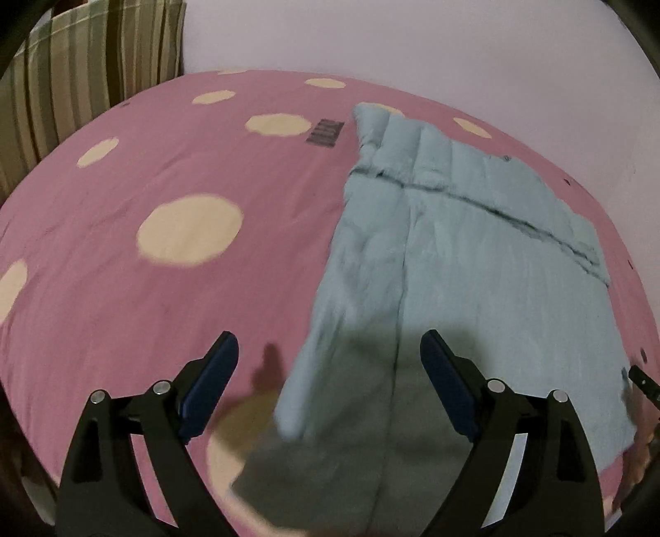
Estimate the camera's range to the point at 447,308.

It's about 0.171 m away.

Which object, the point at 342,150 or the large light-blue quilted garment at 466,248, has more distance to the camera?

The point at 342,150 is further away.

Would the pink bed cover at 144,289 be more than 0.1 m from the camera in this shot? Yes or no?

Yes

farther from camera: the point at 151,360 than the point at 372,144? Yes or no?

No

